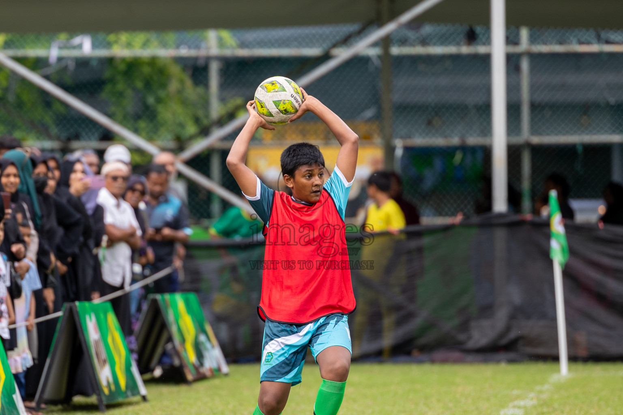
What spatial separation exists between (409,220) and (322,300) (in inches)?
462

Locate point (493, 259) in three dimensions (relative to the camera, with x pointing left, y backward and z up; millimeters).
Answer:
(-2193, -17469, -624)

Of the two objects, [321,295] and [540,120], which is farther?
[540,120]

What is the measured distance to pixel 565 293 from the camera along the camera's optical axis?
17.1m

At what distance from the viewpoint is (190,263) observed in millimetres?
18453

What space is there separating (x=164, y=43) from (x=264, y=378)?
18737 mm

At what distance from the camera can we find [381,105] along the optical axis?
24.4 m

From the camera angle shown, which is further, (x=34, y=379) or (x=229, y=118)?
(x=229, y=118)

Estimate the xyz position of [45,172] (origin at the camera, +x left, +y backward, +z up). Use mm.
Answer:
(2422, -13195, 323)

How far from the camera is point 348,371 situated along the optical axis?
8.01 metres

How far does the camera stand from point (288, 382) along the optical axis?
8172 mm

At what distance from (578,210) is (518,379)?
1105cm

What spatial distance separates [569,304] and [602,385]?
10.4 ft

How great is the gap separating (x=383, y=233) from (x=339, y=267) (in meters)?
9.44

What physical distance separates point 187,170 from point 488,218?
12.7ft

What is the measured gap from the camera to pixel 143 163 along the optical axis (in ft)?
89.2

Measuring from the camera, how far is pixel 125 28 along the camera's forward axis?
910 inches

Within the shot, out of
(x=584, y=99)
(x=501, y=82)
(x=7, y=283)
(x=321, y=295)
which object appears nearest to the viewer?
(x=321, y=295)

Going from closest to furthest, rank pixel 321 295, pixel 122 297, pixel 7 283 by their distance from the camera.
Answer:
pixel 321 295
pixel 7 283
pixel 122 297

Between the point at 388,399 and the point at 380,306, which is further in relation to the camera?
the point at 380,306

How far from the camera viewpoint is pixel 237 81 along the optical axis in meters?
26.1

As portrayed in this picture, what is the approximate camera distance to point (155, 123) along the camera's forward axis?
26.4 metres

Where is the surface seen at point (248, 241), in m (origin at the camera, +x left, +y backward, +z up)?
(0.79, -18.25, -0.43)
